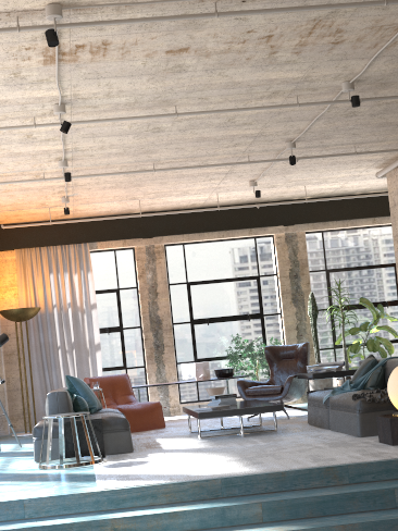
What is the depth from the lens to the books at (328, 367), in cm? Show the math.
Opposite edges: (309, 368), (344, 366)
Actual size across the line of sight ~ 41.3 cm
Apparent size = sqrt((344 - 309)**2 + (368 - 366)**2) = 35 px
Focal length ~ 960 px
Depth = focal length * actual size / apparent size = 960 * 41.3 / 35 = 1132.8 cm
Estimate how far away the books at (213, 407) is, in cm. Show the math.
Opposite edges: (195, 406), (231, 407)
Actual size across the line of sight ~ 39.1 cm
Apparent size = sqrt((231 - 195)**2 + (407 - 406)**2) = 36 px
Depth = focal length * actual size / apparent size = 960 * 39.1 / 36 = 1042.7 cm
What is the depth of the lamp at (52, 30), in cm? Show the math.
Opposite edges: (54, 2), (53, 48)
Actual size across the line of sight ~ 29.1 cm
Apparent size = sqrt((54 - 53)**2 + (48 - 2)**2) = 46 px
Depth = focal length * actual size / apparent size = 960 * 29.1 / 46 = 607.3 cm
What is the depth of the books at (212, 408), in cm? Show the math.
Opposite edges: (194, 409), (230, 407)
Actual size across the line of sight ~ 39.2 cm
Apparent size = sqrt((230 - 194)**2 + (409 - 407)**2) = 36 px
Depth = focal length * actual size / apparent size = 960 * 39.2 / 36 = 1045.3 cm
